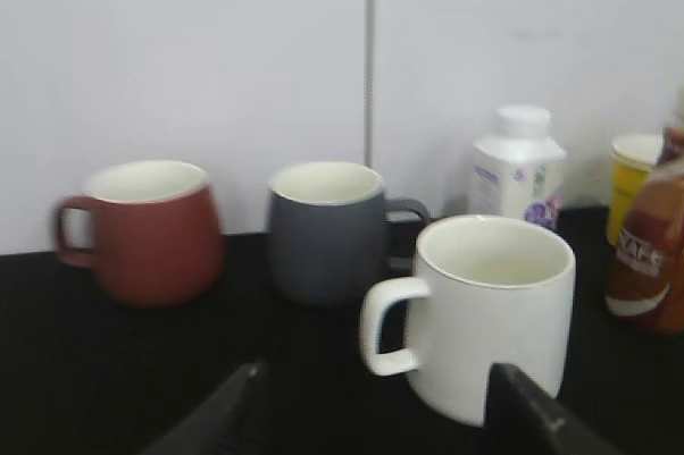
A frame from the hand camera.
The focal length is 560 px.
(1) The Nescafe bottle: left or right of the hand? Tell me briefly.
Solution: Easy: right.
(2) How far past the fingertips, in the pointing direction, is the reddish-brown mug located at column 149, row 230? Tell me briefly.
Solution: Approx. 25 centimeters.
(3) Would the tool's pointing direction hit within 4.4 centimeters of the white carton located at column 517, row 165? True or false?
Solution: False
(4) whats the distance to the grey mug located at column 331, row 230 from the gripper fingers
Tell me briefly.
Solution: About 25 centimeters straight-line.
(5) lateral offset of the reddish-brown mug located at column 149, row 230 from the gripper fingers? Tell me briefly.
Solution: 14 centimeters left, more or less.
